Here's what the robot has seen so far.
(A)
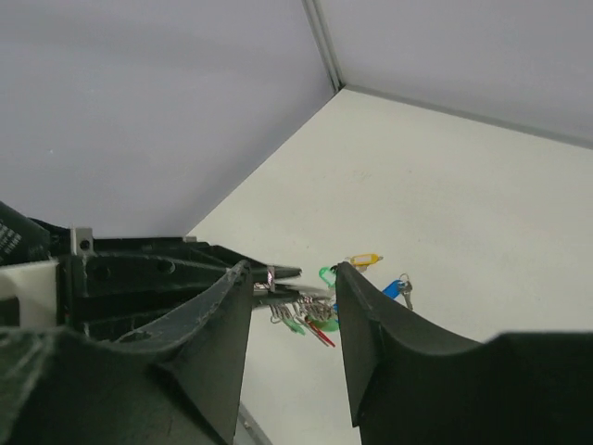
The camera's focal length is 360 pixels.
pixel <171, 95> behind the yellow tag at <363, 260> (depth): 12 centimetres
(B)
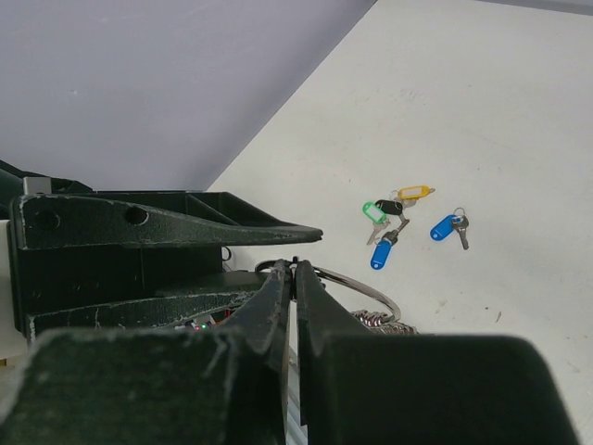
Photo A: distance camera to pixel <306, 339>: 59 centimetres
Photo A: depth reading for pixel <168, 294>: 20 centimetres
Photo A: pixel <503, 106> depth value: 71 centimetres
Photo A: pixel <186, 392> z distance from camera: 6 centimetres
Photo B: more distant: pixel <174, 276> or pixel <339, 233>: Pixel <339, 233>
